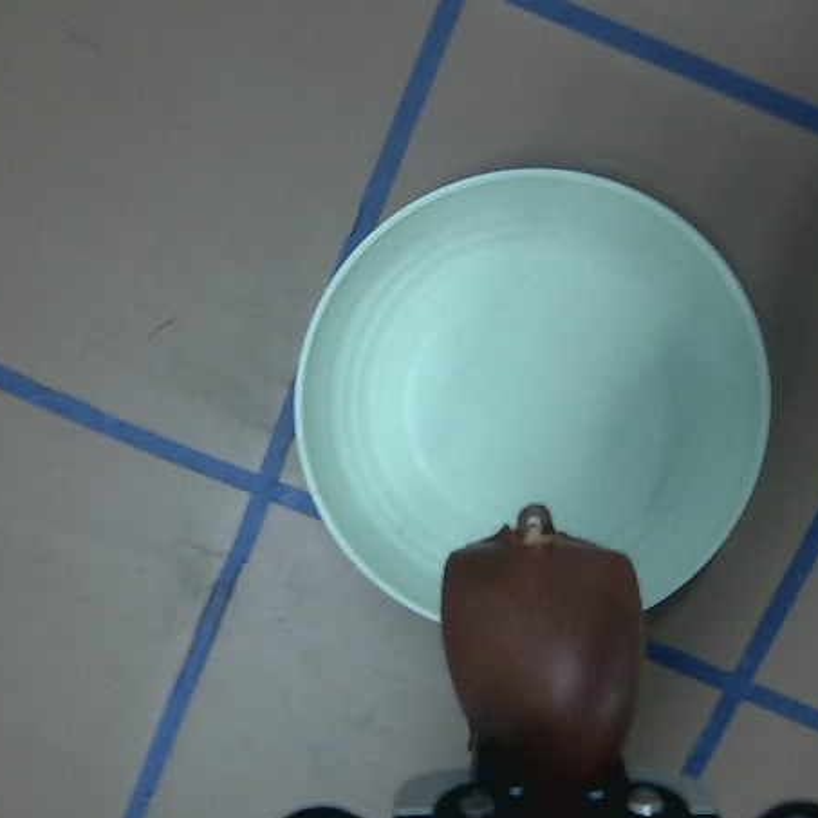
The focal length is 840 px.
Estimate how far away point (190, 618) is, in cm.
40.5
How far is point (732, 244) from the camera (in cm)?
36.2
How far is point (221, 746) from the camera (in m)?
0.414
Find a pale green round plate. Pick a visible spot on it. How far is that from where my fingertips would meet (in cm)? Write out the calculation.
Where the fingertips would meet: pixel (535, 736), depth ≈ 16.0 cm
Pale green round plate: pixel (531, 338), depth ≈ 37.1 cm
Ahead = object depth − fingertip depth = 37.1 − 16.0 = 21.1 cm
Right of the fingertips ≈ 1.4 cm
Down from the fingertips ≈ -10.0 cm
Distance = √(ahead² + right² + down²) = √(21.1² + 1.4² + (-10.0)²) = 23.4 cm
